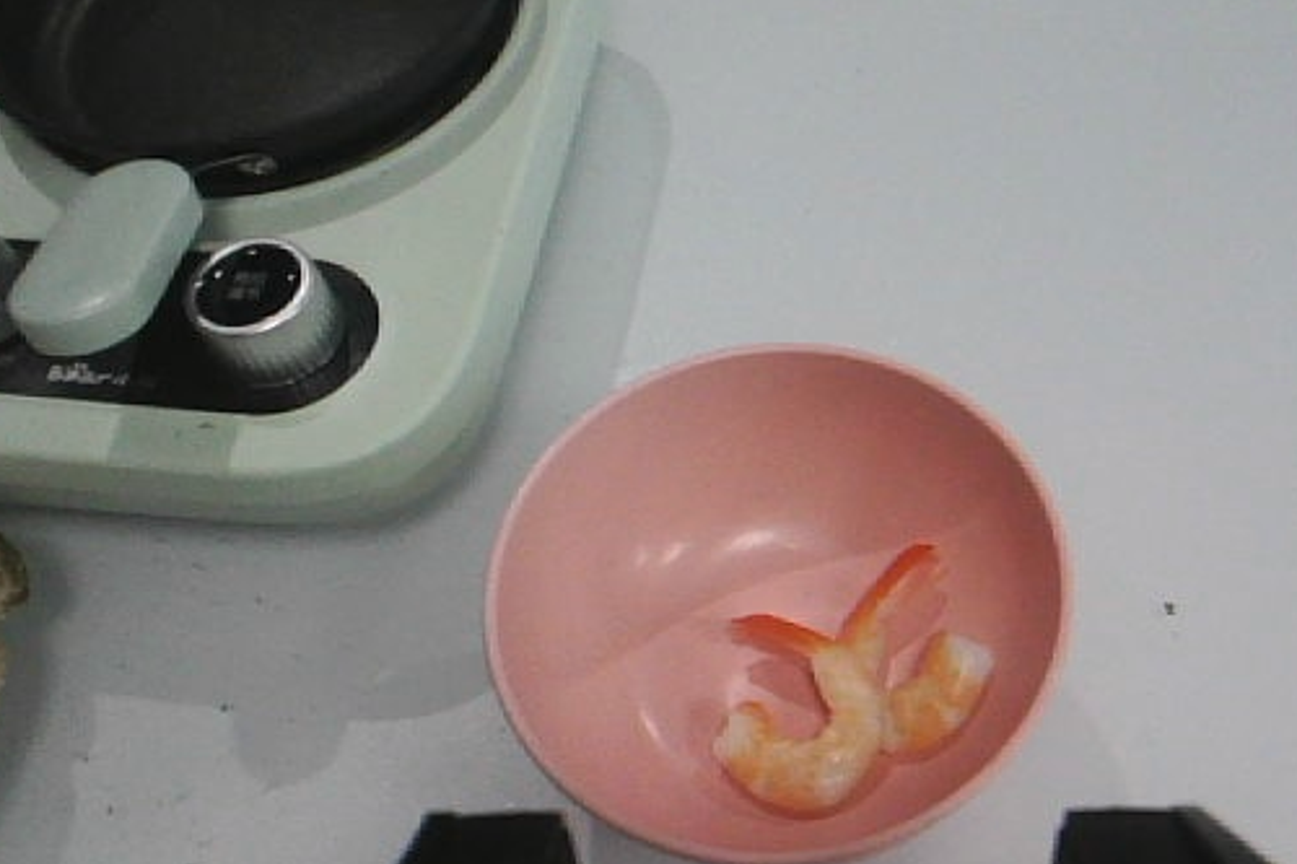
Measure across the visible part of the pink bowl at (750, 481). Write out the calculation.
Physical size: about 13.3 cm
Edges: (486, 605), (1067, 605)
Size in pixels = 1067 - 486 = 581 px
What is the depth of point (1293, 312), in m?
0.399
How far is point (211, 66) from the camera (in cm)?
38.8
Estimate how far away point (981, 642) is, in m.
0.321
